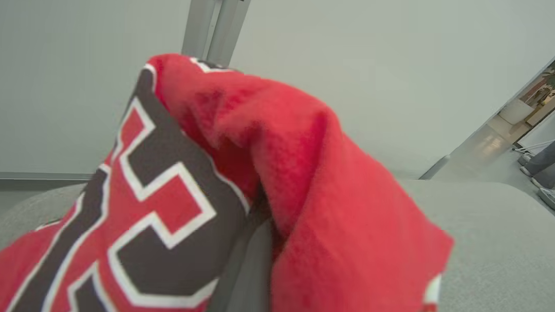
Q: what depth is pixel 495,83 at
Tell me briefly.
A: Approximately 73.7 centimetres.
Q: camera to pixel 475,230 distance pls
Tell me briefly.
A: 36.2 centimetres from the camera.
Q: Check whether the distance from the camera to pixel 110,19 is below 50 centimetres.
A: Yes
